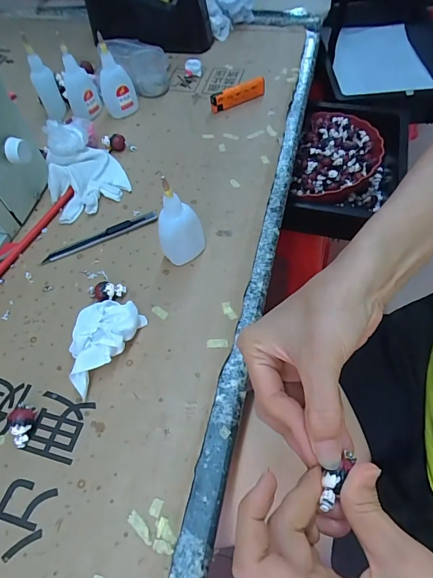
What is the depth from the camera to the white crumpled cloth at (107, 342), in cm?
32.7
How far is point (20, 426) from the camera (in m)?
0.291
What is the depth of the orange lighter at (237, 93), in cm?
50.7
